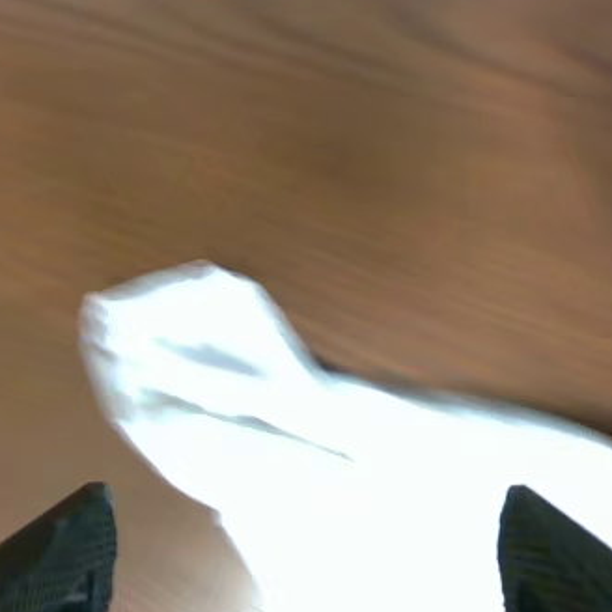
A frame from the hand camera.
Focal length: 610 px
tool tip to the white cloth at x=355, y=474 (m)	0.240
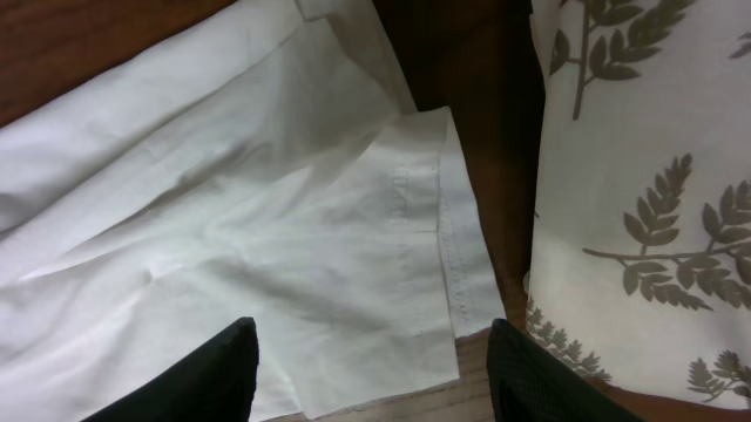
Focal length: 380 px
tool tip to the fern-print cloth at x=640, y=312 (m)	0.100
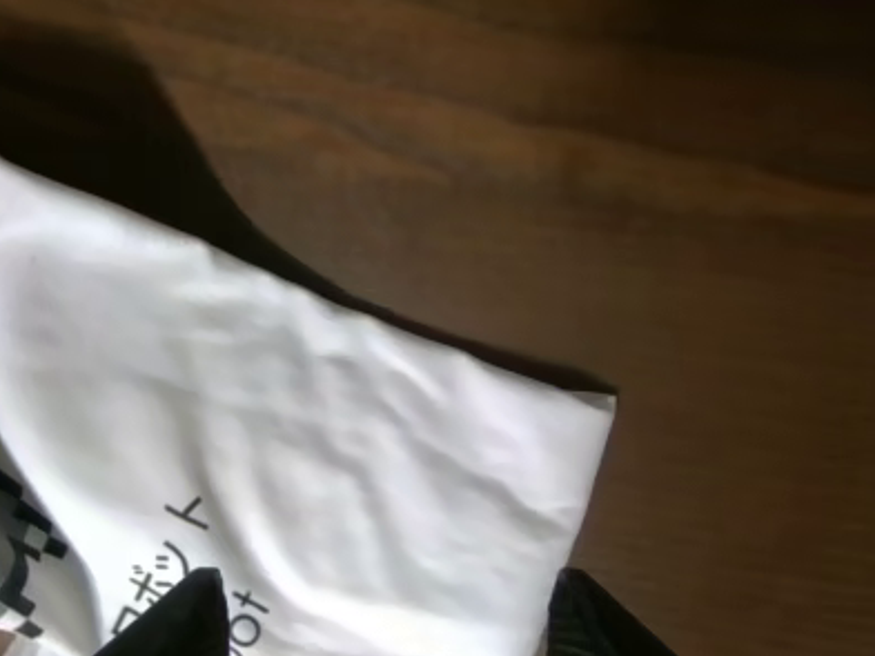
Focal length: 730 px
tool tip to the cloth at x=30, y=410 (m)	0.181
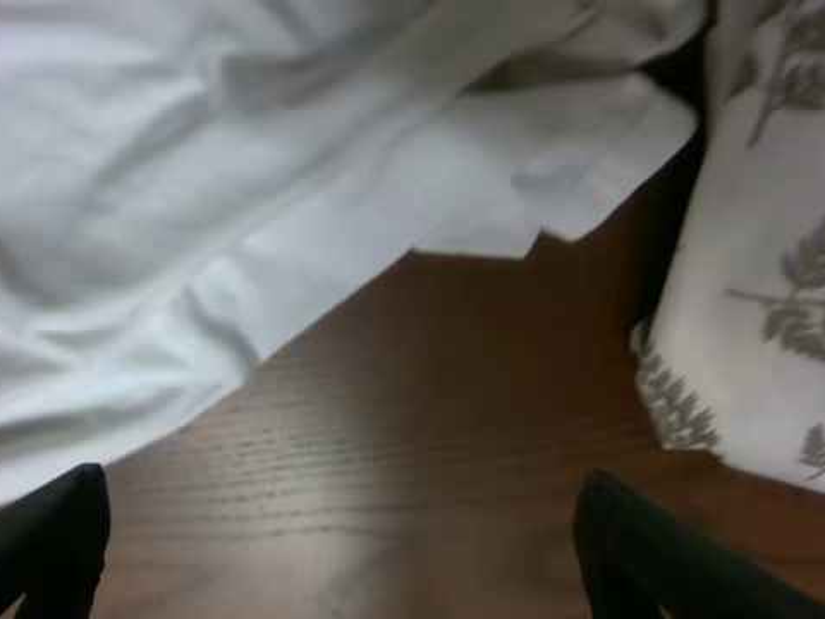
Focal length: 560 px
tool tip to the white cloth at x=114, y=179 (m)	0.169
